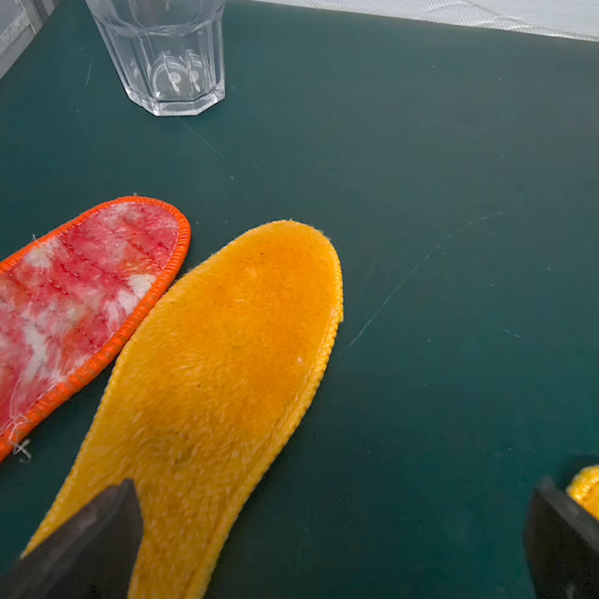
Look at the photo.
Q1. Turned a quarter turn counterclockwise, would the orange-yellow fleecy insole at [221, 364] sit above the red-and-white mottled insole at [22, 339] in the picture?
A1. yes

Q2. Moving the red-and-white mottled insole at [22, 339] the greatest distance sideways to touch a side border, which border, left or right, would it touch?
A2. right

